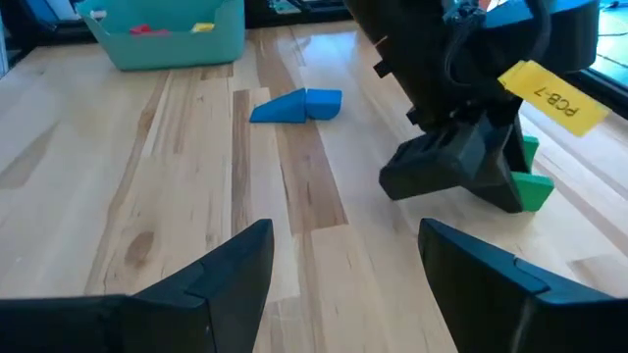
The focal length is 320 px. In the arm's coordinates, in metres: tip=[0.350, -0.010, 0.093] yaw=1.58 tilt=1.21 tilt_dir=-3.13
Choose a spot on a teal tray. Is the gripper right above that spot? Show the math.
Teal tray: pixel (178, 49)
Going straight down, the gripper lands at: (344, 349)
Offset right in the picture ≈ -0.202 m
Offset up in the picture ≈ 0.362 m
Picture right, in the arm's axes = (cos(yaw), sin(yaw)) = (cos(1.58), sin(1.58)) = (-0.009, 1.000)
Picture up, in the arm's axes = (-sin(yaw), cos(yaw)) = (-1.000, -0.009)
Move = offset right × picture right + offset up × picture up = -0.202 × (-0.009, 1.000) + 0.362 × (-1.000, -0.009) = (-0.360, -0.205) m
New position = tip + move = (0.350, -0.010) + (-0.360, -0.205) = (-0.010, -0.215) m
Distance to move = √((-0.360)² + (-0.205)²) = 0.414 m
Lined up (within 0.02 m)? 0.414 ≥ 0.02, so no
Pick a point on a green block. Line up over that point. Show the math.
Green block: pixel (535, 185)
Going straight down, the gripper lands at: (344, 349)
Offset right in the picture ≈ 0.144 m
Offset up in the picture ≈ 0.100 m
Picture right, in the arm's axes = (cos(yaw), sin(yaw)) = (cos(1.58), sin(1.58)) = (-0.009, 1.000)
Picture up, in the arm's axes = (-sin(yaw), cos(yaw)) = (-1.000, -0.009)
Move = offset right × picture right + offset up × picture up = 0.144 × (-0.009, 1.000) + 0.100 × (-1.000, -0.009) = (-0.101, 0.143) m
New position = tip + move = (0.350, -0.010) + (-0.101, 0.143) = (0.249, 0.133) m
Distance to move = √((-0.101)² + 0.143²) = 0.175 m
Already lined up (within 0.02 m)? 0.175 ≥ 0.02, so no
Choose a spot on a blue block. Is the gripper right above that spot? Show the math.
Blue block: pixel (285, 109)
Going straight down, the gripper lands at: (344, 349)
Offset right in the picture ≈ -0.049 m
Offset up in the picture ≈ 0.229 m
Picture right, in the arm's axes = (cos(yaw), sin(yaw)) = (cos(1.58), sin(1.58)) = (-0.009, 1.000)
Picture up, in the arm's axes = (-sin(yaw), cos(yaw)) = (-1.000, -0.009)
Move = offset right × picture right + offset up × picture up = -0.049 × (-0.009, 1.000) + 0.229 × (-1.000, -0.009) = (-0.229, -0.051) m
New position = tip + move = (0.350, -0.010) + (-0.229, -0.051) = (0.121, -0.061) m
Distance to move = √((-0.229)² + (-0.051)²) = 0.235 m
Lined up (within 0.02 m)? 0.235 ≥ 0.02, so no
